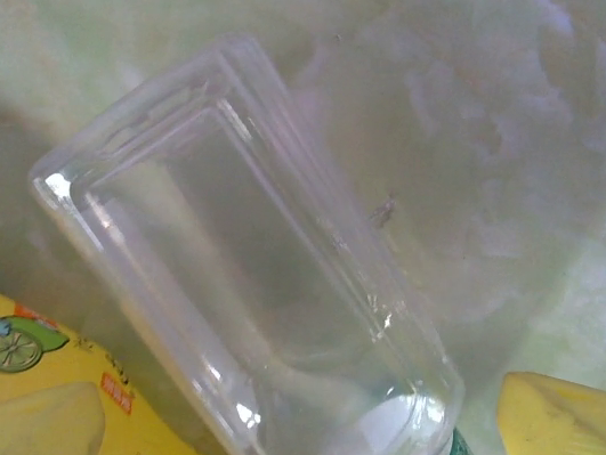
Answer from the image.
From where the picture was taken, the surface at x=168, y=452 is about 15 cm away.
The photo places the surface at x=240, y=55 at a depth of 14 cm.
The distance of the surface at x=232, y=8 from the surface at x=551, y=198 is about 12 cm.
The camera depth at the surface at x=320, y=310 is 15 cm.
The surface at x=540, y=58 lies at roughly 13 cm from the camera.
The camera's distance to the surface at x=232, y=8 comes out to 13 cm.
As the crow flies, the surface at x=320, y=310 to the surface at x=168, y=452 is 7 cm.
